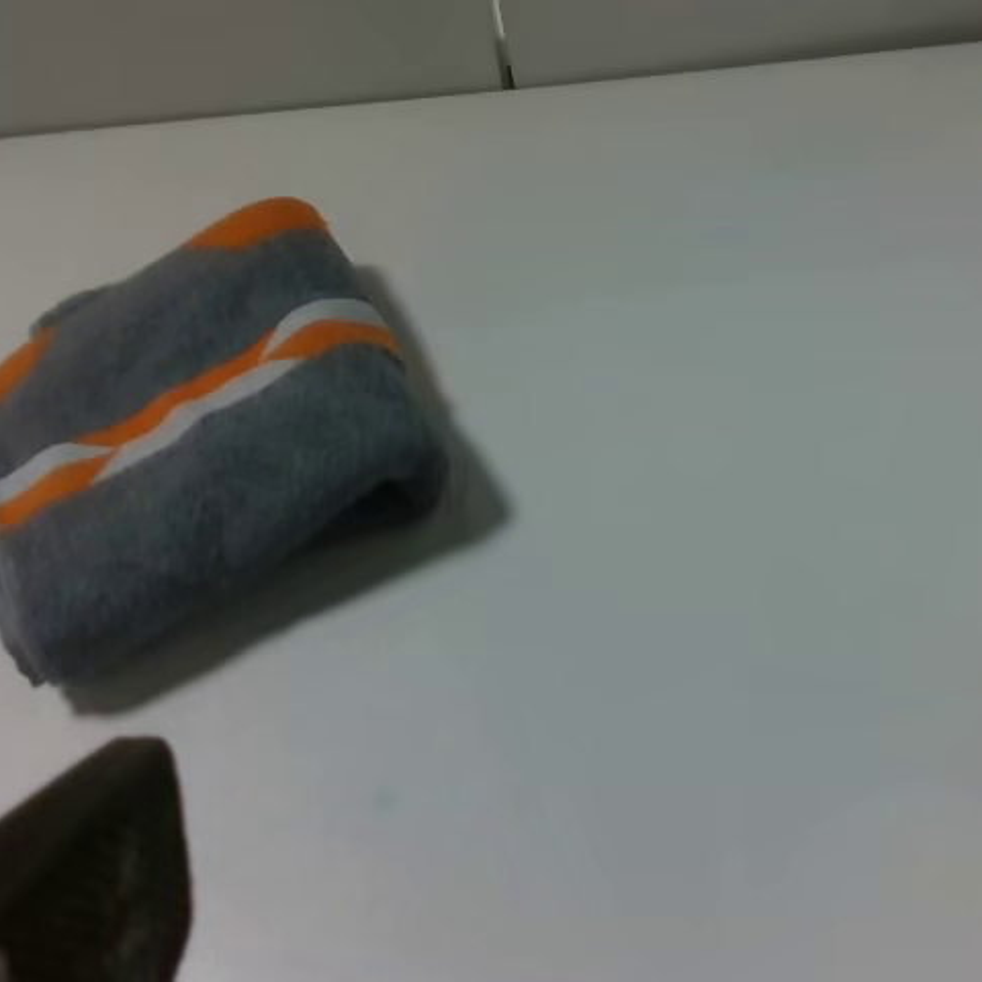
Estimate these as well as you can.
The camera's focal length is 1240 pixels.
- the towel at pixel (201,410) side relative to gripper (left/right): left
- the towel distance to camera (cm): 48
